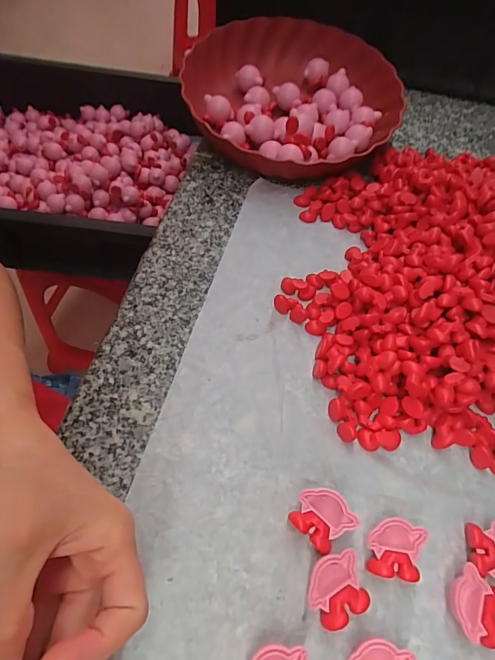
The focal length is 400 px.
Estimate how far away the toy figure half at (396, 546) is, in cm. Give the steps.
Opposite edges: (399, 518), (390, 578)
Real size ~ 3.9 cm
Apparent size = sqrt((399 - 390)**2 + (578 - 518)**2) = 61 px
Depth = focal length * real size / apparent size = 400 * 3.9 / 61 = 25.6 cm
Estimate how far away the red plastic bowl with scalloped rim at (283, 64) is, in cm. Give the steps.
Opposite edges: (182, 97), (404, 97)
Real size ~ 25.9 cm
Apparent size = 404 - 182 = 222 px
Depth = focal length * real size / apparent size = 400 * 25.9 / 222 = 46.7 cm
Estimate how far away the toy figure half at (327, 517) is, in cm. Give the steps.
Opposite edges: (300, 493), (340, 536)
Real size ~ 3.8 cm
Apparent size = sqrt((340 - 300)**2 + (536 - 493)**2) = 59 px
Depth = focal length * real size / apparent size = 400 * 3.8 / 59 = 25.8 cm
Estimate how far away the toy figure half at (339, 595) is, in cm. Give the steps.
Opposite edges: (321, 556), (346, 626)
Real size ~ 4.4 cm
Apparent size = sqrt((346 - 321)**2 + (626 - 556)**2) = 74 px
Depth = focal length * real size / apparent size = 400 * 4.4 / 74 = 23.8 cm
